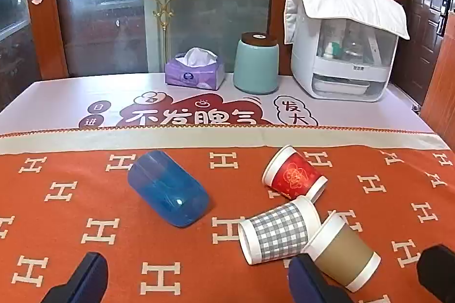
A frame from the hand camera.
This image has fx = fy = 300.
In a horizontally flipped copy of this photo, is the teal canister to the right or left of the brown cup at 338,251? right
Suppose one were moved onto the camera's line of sight to the other, both keeping their distances. Which of the teal canister or the red cup at 289,174 would be blocked? the teal canister
Answer false or true: the teal canister is to the left of the brown cup at 338,251. true
With scissors working up from the picture's bottom, which of the blue cup at 165,185 or the brown cup at 338,251 do they reach first? the brown cup
Numbering the items starting from the image's right edge, which gets number 1, the blue cup at 165,185 or the red cup at 289,174? the red cup
Suppose the blue cup at 165,185 gets towed away from the red cup at 289,174. Which side of the blue cup at 165,185 is at the front, left or right? left
